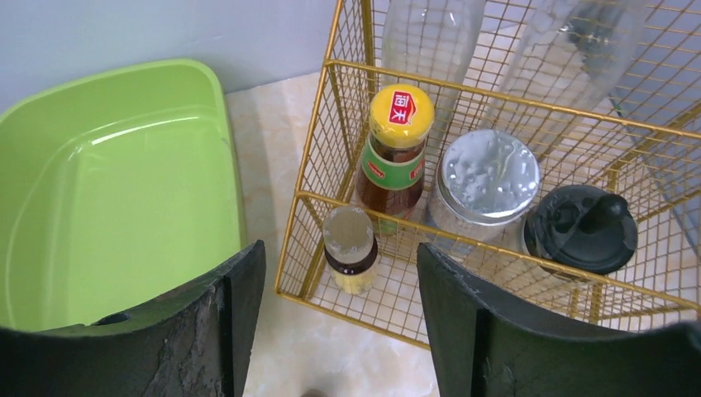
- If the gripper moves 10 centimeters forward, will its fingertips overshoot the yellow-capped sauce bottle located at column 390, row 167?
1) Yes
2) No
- 1)
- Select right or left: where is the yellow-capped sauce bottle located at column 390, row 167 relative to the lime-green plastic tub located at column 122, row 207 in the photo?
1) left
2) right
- 2)
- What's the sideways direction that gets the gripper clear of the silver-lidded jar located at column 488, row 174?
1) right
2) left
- 2)
